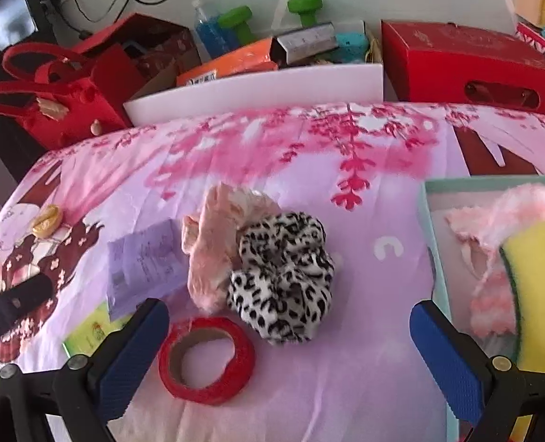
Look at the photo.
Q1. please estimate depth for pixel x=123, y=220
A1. 259 mm

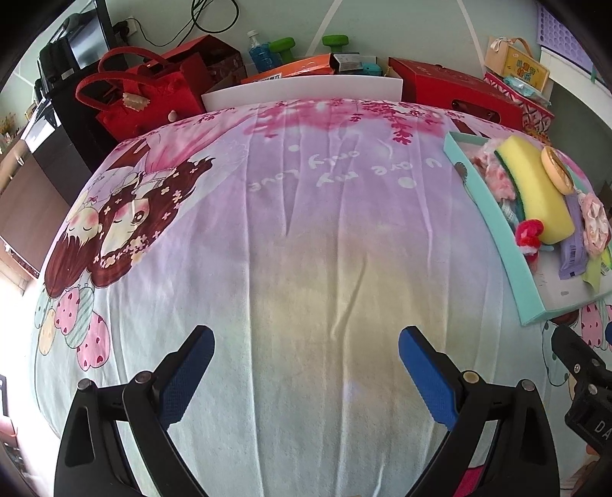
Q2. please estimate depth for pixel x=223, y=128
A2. 306 mm

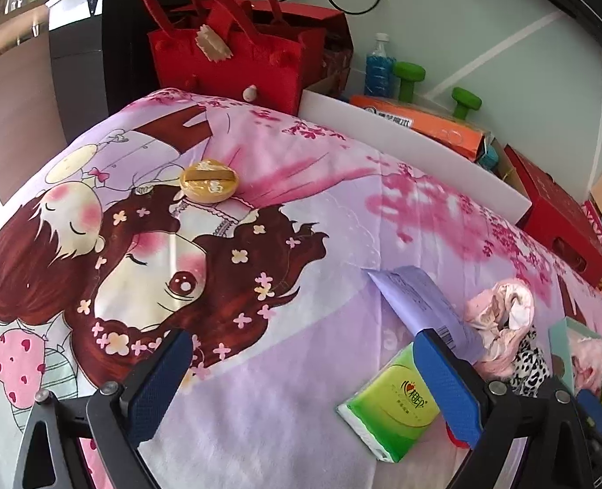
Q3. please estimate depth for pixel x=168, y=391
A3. 79 mm

